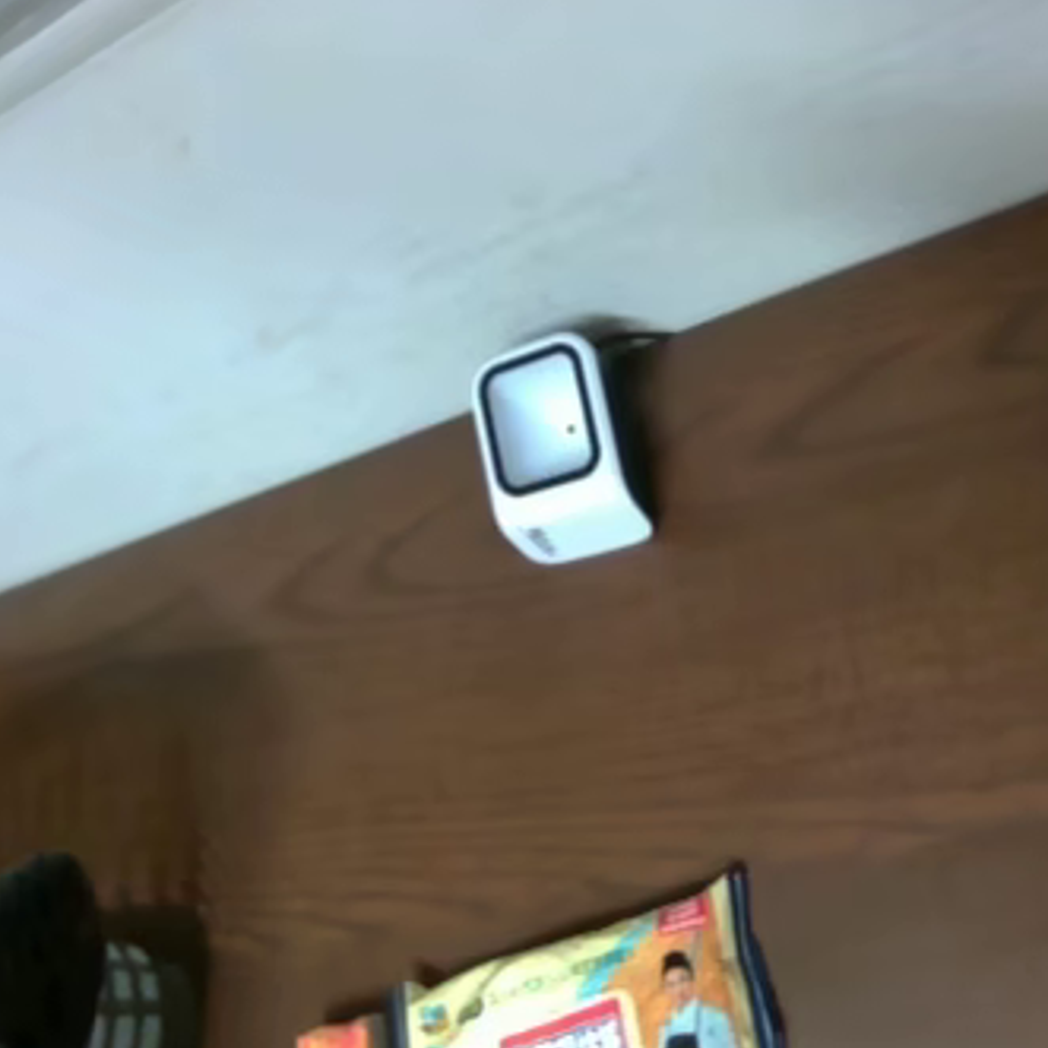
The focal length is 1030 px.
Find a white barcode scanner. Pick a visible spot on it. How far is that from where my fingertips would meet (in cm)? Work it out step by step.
Where the fingertips would meet: at (590, 911), depth: about 9.5 cm
White barcode scanner: at (561, 501), depth: about 62.0 cm
Forward = object depth - fingertip depth = 62.0 - 9.5 = 52.5 cm
Right of the fingertips: about -1.8 cm
Down from the fingertips: about -5.4 cm
Straight-line distance = sqrt(forward^2 + right^2 + down^2) = sqrt(52.5^2 + (-1.8)^2 + (-5.4)^2) = 52.8 cm
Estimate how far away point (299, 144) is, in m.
0.53
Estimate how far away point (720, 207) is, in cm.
59.3
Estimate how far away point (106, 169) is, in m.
0.54
